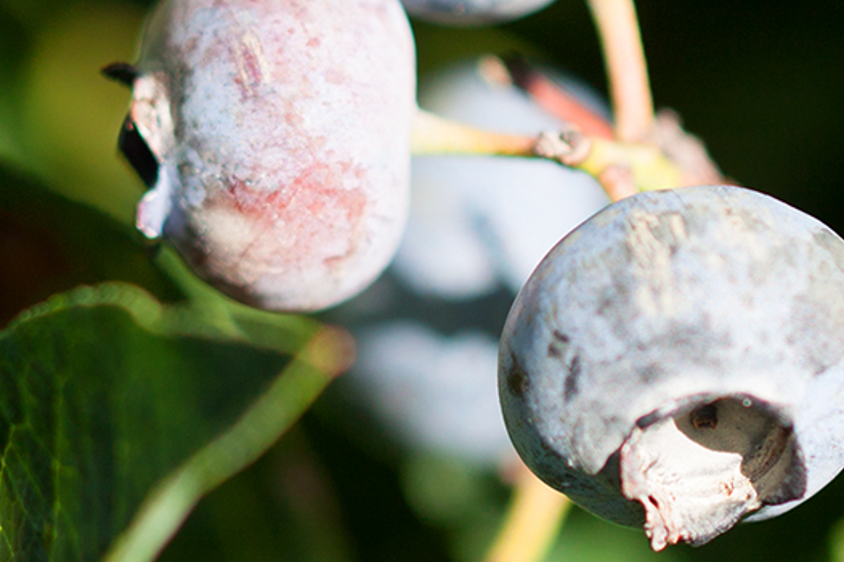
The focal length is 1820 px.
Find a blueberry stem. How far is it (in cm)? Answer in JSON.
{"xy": [555, 148], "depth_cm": 6.6}
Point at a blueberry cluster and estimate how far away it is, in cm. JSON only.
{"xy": [326, 119], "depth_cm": 6.3}
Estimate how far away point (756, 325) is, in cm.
5.6
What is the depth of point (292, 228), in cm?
6.3
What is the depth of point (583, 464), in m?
0.06
